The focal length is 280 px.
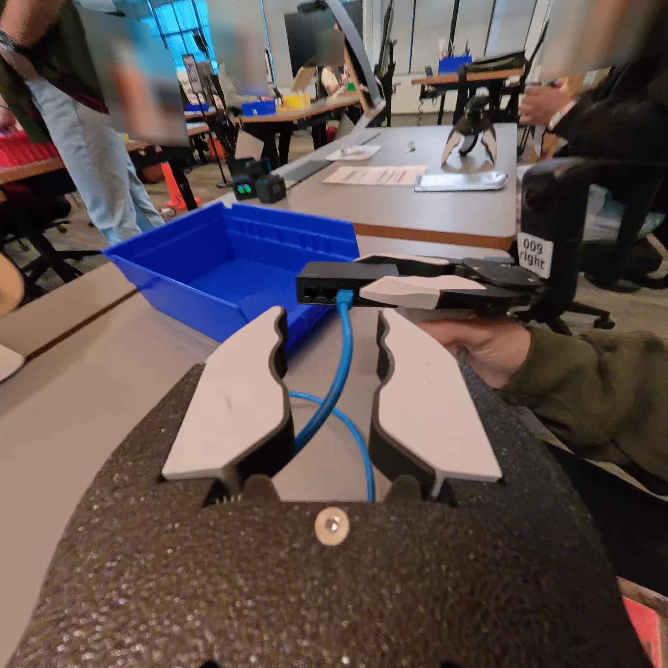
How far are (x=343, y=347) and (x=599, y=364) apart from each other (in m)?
0.214

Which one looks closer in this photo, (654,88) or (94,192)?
(654,88)

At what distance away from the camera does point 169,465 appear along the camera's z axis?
6.2 centimetres

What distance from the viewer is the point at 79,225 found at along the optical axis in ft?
9.806

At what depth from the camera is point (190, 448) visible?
0.215ft

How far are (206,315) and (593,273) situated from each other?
2.815 ft

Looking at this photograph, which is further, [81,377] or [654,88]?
[654,88]

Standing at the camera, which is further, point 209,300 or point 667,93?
point 667,93

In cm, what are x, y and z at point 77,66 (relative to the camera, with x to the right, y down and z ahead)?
(-95.3, -99.6, 104.3)

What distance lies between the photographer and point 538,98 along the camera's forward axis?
0.832m

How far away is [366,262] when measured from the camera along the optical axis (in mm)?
259

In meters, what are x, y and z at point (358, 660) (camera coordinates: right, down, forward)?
(0.003, 0.042, 0.036)

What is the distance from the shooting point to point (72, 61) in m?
1.029

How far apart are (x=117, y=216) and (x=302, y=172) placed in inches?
41.55

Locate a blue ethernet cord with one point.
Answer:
[347,343]

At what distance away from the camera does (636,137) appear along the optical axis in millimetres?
605

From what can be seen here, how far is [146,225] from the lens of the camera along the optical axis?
5.320 feet

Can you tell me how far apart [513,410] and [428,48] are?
22.621ft
